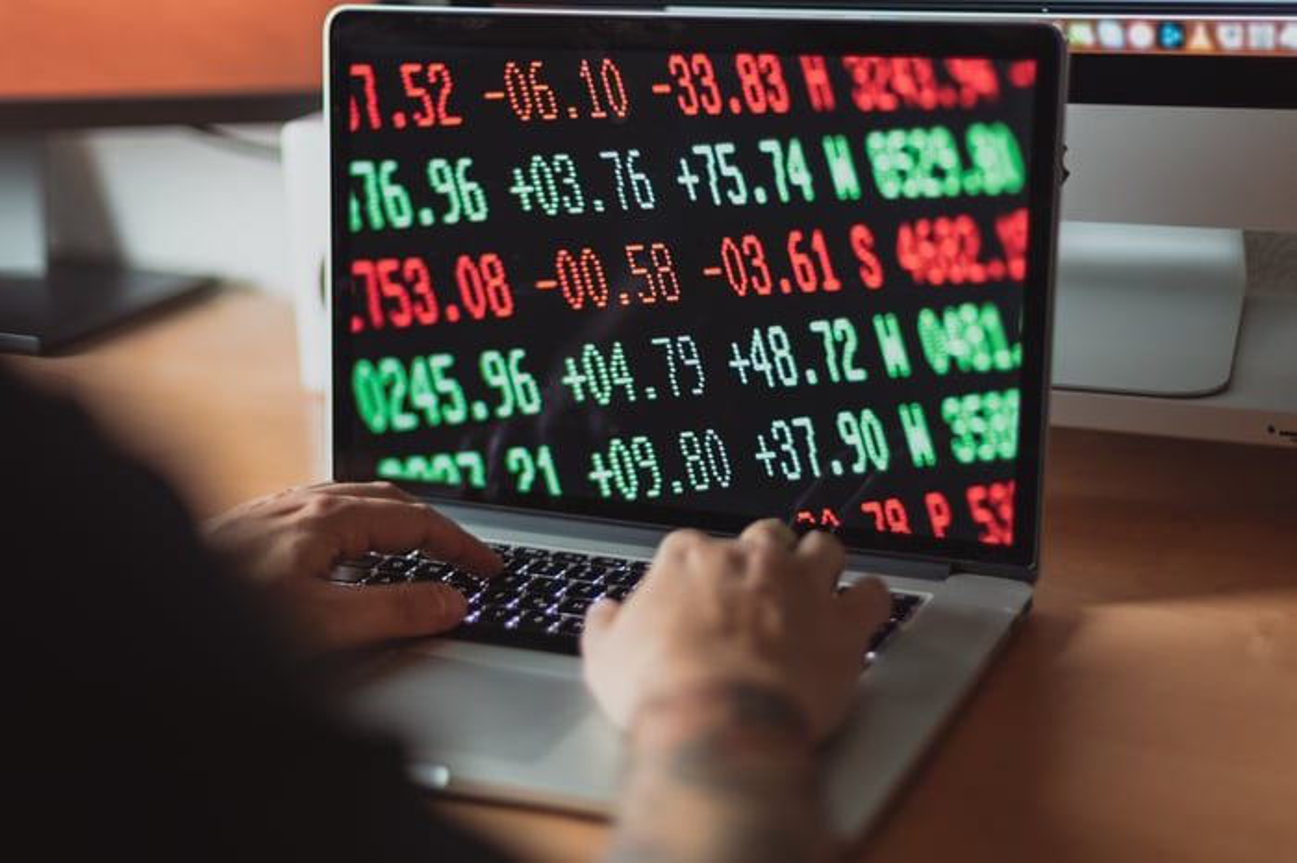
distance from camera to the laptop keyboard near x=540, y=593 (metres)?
1.29
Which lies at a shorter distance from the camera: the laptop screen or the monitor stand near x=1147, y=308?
laptop screen
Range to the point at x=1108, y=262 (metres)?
1.59
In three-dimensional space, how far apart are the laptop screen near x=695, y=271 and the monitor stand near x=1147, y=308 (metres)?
0.33
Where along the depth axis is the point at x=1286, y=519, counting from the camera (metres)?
1.42
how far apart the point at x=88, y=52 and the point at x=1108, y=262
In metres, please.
0.59
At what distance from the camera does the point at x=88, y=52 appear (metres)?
1.53
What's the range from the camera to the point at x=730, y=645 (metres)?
1.10
